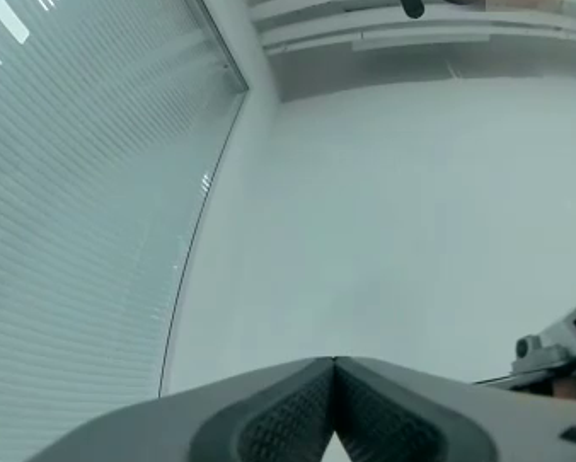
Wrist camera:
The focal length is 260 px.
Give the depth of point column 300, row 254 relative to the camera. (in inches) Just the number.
39.1

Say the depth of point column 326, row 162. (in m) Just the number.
1.153

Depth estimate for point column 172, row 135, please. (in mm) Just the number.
801

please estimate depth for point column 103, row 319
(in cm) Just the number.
55.7

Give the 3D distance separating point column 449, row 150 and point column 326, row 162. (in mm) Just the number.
559

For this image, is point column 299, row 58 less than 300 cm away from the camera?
Yes.

